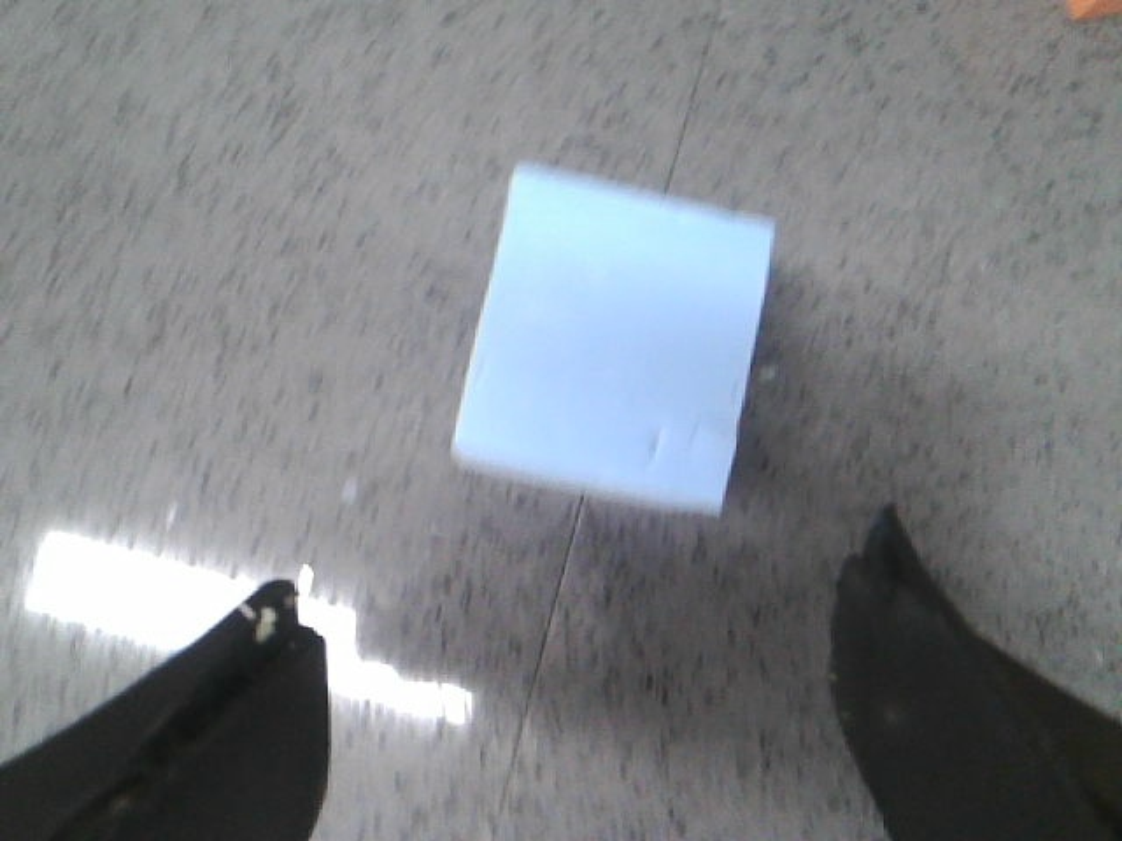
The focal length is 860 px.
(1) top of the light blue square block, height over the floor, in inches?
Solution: It reaches 2.3 inches.
